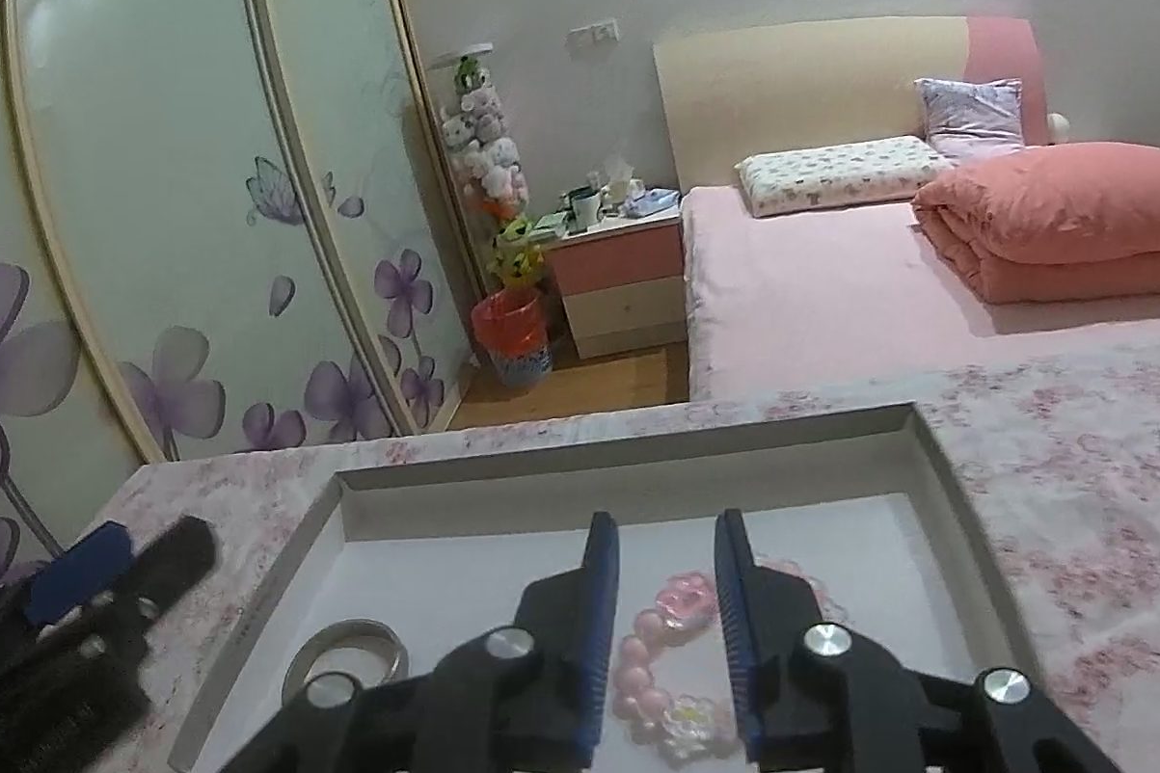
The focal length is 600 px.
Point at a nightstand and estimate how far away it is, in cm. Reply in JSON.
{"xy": [617, 272], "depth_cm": 197.5}
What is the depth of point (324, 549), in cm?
29.2
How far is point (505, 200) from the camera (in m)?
2.008
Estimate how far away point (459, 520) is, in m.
0.307
